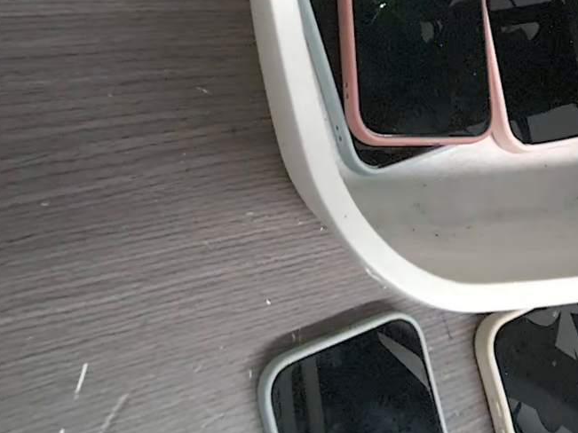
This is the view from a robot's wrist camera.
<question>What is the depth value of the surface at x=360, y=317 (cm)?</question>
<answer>25.6 cm</answer>
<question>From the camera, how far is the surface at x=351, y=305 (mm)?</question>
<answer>255 mm</answer>
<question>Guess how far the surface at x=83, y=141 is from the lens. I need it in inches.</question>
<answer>8.7 in</answer>
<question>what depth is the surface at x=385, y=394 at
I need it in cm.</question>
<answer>24.9 cm</answer>
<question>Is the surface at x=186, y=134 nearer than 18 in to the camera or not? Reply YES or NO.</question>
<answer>YES</answer>
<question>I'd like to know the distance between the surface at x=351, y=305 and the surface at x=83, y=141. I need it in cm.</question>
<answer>12.2 cm</answer>
